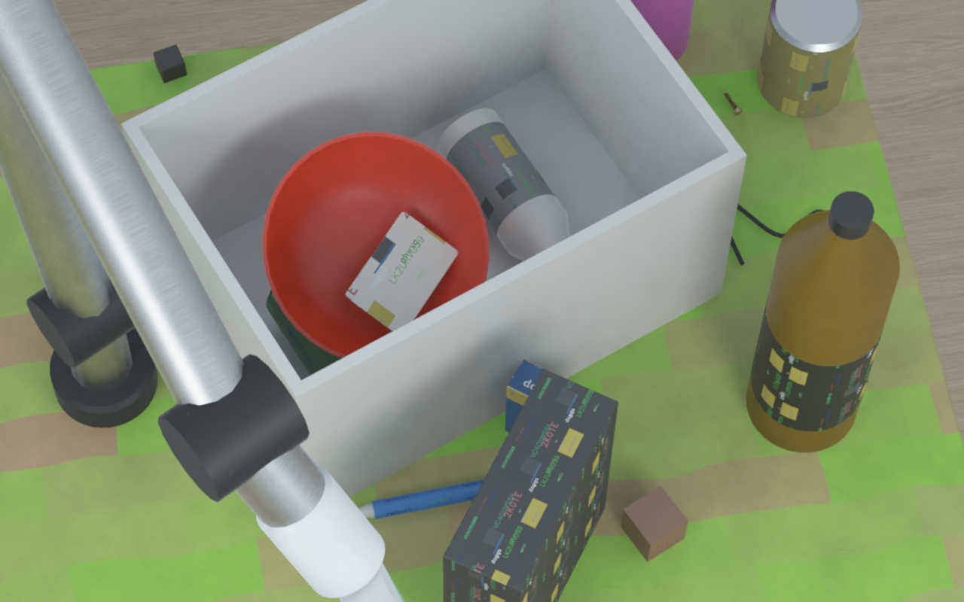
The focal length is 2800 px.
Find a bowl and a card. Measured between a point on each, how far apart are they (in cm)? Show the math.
Bowl: at (351, 223), depth ≈ 216.1 cm
Card: at (401, 273), depth ≈ 214.1 cm
Difference in the image plane ≈ 5.5 cm
Depth difference = 216.1 − 214.1 = 2.0 cm
Total distance = √(difference in the image plane² + depth difference²) = √(5.5² + 2.0²) = 5.9 cm
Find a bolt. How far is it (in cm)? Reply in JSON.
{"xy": [733, 104], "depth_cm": 232.7}
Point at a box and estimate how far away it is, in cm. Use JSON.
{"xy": [535, 499], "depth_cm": 195.6}
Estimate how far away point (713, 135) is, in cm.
207.1
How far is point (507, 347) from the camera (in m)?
2.100
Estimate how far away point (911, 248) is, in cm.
327.6
